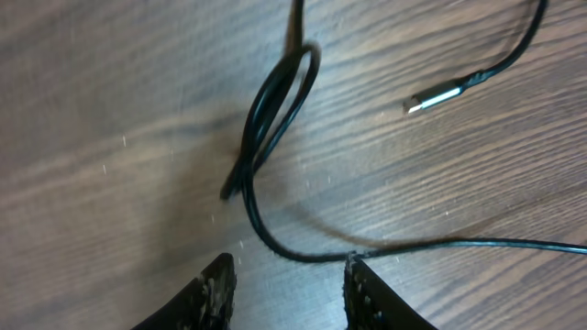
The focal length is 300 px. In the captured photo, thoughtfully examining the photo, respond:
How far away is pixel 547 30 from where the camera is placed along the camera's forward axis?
0.176 metres

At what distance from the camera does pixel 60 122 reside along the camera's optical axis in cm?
15.9

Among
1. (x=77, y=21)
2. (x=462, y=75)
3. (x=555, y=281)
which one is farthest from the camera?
(x=555, y=281)

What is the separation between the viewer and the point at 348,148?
6.90 inches

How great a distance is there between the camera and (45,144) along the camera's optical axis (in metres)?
0.160

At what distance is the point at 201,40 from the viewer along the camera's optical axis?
0.159 m

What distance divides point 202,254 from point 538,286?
0.225 m

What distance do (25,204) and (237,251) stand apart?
0.120 meters

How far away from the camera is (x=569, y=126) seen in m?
0.186

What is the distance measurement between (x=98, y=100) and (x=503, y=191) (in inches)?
9.71

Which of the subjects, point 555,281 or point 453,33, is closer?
point 453,33

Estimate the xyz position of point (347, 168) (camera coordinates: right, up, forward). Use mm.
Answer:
(31, -2, 177)

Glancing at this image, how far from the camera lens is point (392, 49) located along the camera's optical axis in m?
0.169

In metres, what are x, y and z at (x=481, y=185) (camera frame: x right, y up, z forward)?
(0.118, -0.013, 0.187)

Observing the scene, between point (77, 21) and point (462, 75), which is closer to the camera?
point (77, 21)

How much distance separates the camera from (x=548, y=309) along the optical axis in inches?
8.09

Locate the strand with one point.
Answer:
(298,257)

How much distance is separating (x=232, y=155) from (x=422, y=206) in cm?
12.0
